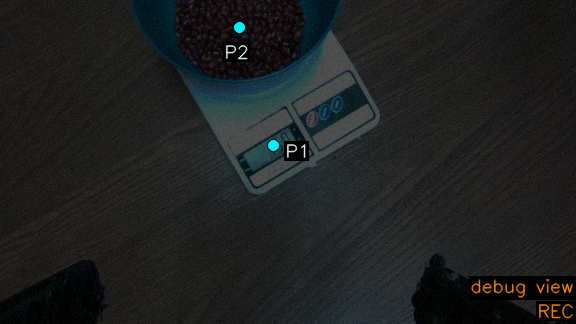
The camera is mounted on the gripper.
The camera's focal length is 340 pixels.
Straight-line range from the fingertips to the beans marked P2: 252 mm.
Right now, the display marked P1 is 243 mm from the gripper tips.
